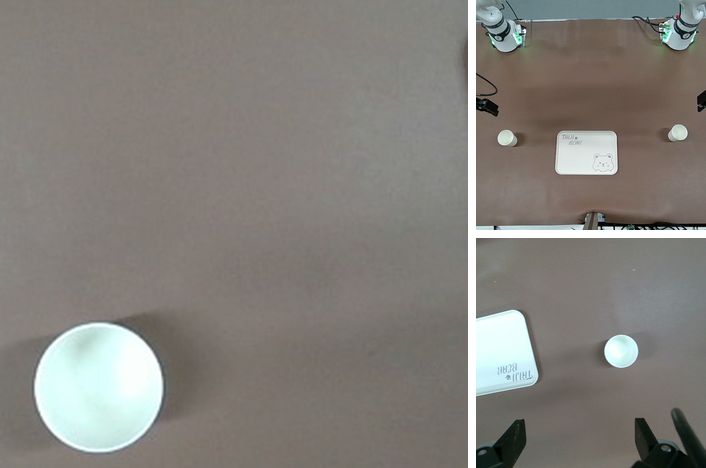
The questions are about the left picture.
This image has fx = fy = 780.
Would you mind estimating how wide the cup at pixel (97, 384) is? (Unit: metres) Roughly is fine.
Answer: Around 0.08 metres
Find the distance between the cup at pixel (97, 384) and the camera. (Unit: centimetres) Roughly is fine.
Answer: Around 54 centimetres
